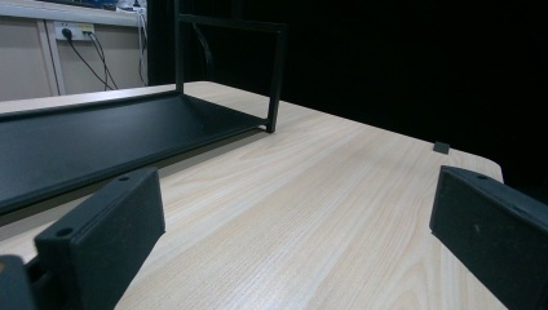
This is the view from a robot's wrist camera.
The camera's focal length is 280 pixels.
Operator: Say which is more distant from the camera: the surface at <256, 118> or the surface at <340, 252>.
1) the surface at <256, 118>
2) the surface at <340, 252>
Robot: 1
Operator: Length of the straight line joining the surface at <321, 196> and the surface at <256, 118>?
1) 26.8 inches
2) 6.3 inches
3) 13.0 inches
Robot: 2
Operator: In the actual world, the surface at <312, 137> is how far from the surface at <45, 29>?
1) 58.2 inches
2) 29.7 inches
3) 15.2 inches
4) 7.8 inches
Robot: 1
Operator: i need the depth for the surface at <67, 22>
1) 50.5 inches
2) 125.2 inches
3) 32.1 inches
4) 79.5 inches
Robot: 1
